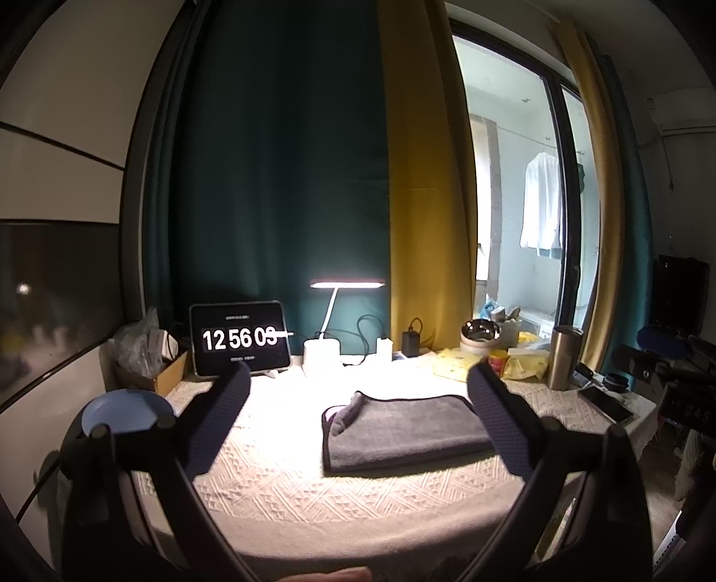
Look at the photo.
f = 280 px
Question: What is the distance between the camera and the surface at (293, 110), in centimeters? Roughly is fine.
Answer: about 60 cm

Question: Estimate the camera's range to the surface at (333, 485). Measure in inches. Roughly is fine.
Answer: about 12 in

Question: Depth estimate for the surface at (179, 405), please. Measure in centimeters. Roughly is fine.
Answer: about 44 cm

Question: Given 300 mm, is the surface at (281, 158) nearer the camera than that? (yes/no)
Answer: no

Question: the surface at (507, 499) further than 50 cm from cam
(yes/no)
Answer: no

